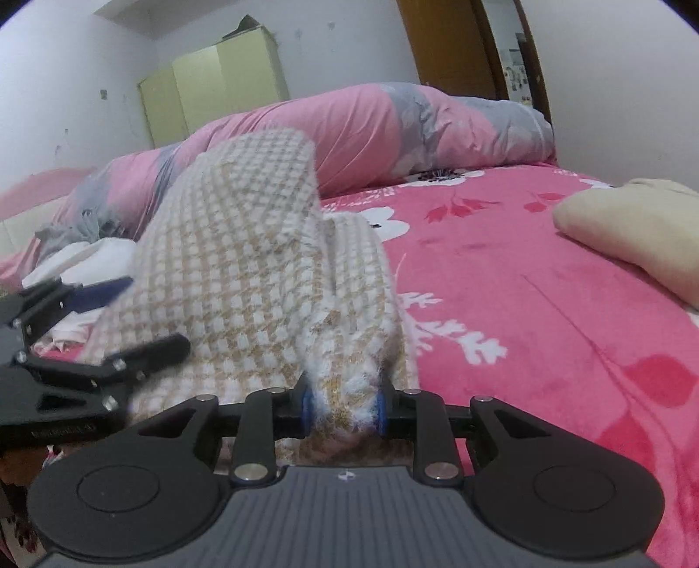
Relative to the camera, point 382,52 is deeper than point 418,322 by 172.2cm.
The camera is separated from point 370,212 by 59.3cm.
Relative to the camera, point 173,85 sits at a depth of 169.9cm.
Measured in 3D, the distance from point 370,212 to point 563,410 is 51.6cm.
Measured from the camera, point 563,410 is 13.1cm away.
